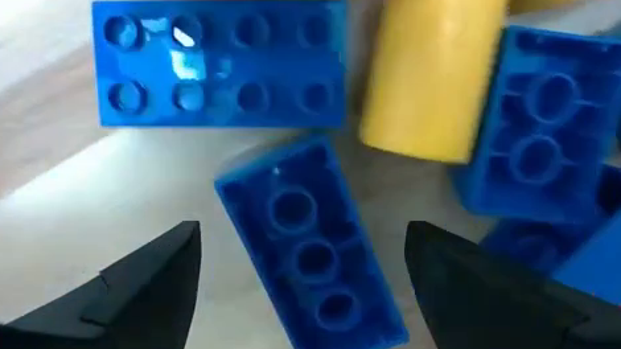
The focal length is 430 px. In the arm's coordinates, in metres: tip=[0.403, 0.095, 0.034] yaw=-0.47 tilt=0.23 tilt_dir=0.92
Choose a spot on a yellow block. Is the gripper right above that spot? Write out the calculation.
Yellow block: pixel (435, 57)
Where the gripper would land: (297, 236)
Gap right in the picture ≈ 0.030 m
Gap up in the picture ≈ 0.044 m
Picture right, in the arm's axes = (cos(yaw), sin(yaw)) = (cos(-0.47), sin(-0.47)) = (0.892, -0.453)
Picture up, in the arm's axes = (-sin(yaw), cos(yaw)) = (0.453, 0.892)
Move = gap right × picture right + gap up × picture up = 0.030 × (0.892, -0.453) + 0.044 × (0.453, 0.892) = (0.047, 0.026) m
Goal = tip + move = (0.403, 0.095) + (0.047, 0.026) = (0.450, 0.121) m
Distance to move = √(0.047² + 0.026²) = 0.054 m
Lined up (within 0.02 m)? 0.054 ≥ 0.02, so no
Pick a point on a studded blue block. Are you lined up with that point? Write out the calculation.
Studded blue block: pixel (217, 64)
Where the gripper would land: (297, 236)
Gap right in the picture ≈ -0.021 m
Gap up in the picture ≈ 0.043 m
Picture right, in the arm's axes = (cos(yaw), sin(yaw)) = (cos(-0.47), sin(-0.47)) = (0.892, -0.453)
Picture up, in the arm's axes = (-sin(yaw), cos(yaw)) = (0.453, 0.892)
Move = gap right × picture right + gap up × picture up = -0.021 × (0.892, -0.453) + 0.043 × (0.453, 0.892) = (0.001, 0.048) m
Goal = tip + move = (0.403, 0.095) + (0.001, 0.048) = (0.404, 0.143) m
Distance to move = √(0.001² + 0.048²) = 0.048 m
Lined up (within 0.02 m)? 0.048 ≥ 0.02, so no
